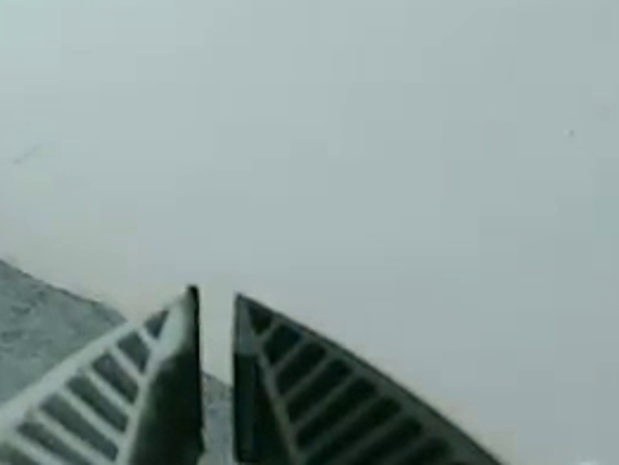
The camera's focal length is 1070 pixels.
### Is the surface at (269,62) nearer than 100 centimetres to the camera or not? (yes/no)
Yes

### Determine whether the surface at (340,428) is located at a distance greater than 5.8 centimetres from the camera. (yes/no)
Yes

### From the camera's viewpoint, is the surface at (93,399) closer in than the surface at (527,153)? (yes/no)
Yes

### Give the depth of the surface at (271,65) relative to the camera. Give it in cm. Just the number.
46.0

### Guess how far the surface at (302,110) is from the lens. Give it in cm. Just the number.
46.4

